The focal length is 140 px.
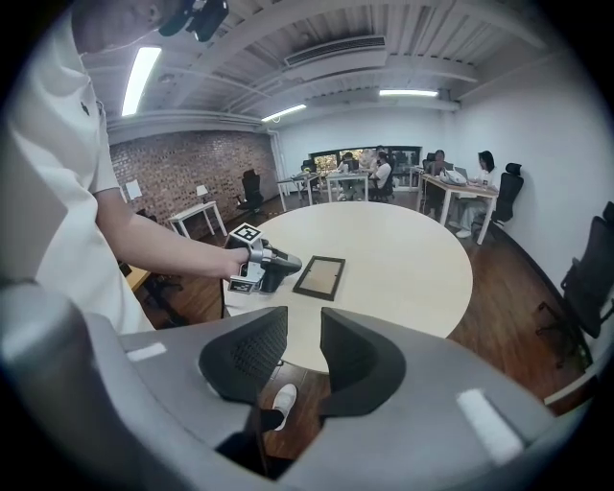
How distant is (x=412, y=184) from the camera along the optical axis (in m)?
3.164

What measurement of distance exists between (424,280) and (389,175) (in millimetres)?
2490

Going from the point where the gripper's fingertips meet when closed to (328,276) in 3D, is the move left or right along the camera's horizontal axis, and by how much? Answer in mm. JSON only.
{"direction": "right", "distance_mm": 62}

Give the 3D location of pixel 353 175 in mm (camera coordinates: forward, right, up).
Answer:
(2156, 715, 1081)

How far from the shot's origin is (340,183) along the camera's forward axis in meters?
3.452

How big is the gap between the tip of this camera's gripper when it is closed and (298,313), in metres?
0.232

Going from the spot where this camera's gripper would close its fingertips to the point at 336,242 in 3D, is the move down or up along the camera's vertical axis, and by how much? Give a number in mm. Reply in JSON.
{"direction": "up", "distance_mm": 58}

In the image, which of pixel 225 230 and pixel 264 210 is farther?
pixel 264 210

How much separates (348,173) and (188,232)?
116.22 inches

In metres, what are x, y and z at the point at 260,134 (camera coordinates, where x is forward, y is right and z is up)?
(3.449, -1.363, 3.074)

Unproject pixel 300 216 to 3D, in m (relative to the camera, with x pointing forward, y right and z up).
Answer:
(0.838, -0.047, 0.159)

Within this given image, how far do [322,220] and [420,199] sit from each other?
2425 mm

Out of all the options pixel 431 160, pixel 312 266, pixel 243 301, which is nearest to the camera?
pixel 243 301

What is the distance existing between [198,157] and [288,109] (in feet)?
6.575

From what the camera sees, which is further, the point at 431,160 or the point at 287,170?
the point at 287,170

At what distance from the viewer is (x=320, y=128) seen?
10.909ft

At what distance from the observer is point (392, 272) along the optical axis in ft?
1.223

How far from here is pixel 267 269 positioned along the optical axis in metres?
0.327

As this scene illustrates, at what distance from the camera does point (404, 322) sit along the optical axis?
24.6 cm

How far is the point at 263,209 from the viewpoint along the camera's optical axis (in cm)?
340.9

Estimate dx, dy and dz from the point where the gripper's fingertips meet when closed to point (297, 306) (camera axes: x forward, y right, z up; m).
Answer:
(0.223, -0.019, -0.096)

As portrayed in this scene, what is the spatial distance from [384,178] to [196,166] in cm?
332.5

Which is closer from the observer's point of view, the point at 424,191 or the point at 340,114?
the point at 424,191

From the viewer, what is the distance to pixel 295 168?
4208 millimetres

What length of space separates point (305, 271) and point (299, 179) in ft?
8.388

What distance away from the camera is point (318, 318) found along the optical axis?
295mm

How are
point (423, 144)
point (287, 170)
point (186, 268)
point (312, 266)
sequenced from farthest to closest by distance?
1. point (287, 170)
2. point (423, 144)
3. point (312, 266)
4. point (186, 268)
